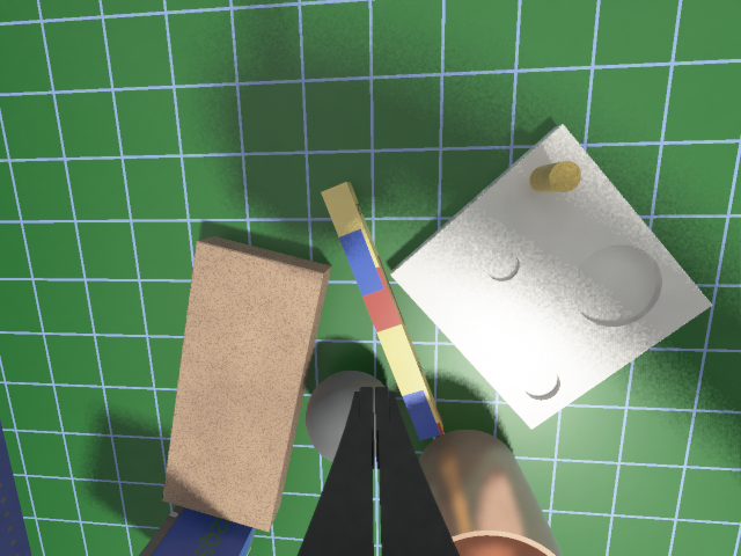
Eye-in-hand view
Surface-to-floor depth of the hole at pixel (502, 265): 0.3 centimetres
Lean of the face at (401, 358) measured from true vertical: 90°
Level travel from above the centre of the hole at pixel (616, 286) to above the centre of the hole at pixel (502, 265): 6.6 centimetres
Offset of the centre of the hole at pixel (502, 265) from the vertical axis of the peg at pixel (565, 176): 5.3 centimetres
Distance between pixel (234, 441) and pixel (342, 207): 17.3 centimetres
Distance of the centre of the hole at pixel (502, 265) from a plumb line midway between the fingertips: 7.5 centimetres
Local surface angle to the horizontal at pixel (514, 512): 89°
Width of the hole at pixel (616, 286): 4.9 centimetres
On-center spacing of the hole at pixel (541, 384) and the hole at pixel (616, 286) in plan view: 7.3 centimetres
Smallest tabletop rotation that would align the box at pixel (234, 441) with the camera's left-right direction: 77°
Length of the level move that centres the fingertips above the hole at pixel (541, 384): 10.4 centimetres
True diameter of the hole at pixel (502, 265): 1.9 centimetres
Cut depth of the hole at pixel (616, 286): 0.5 centimetres
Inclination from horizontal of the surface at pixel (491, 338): 0°
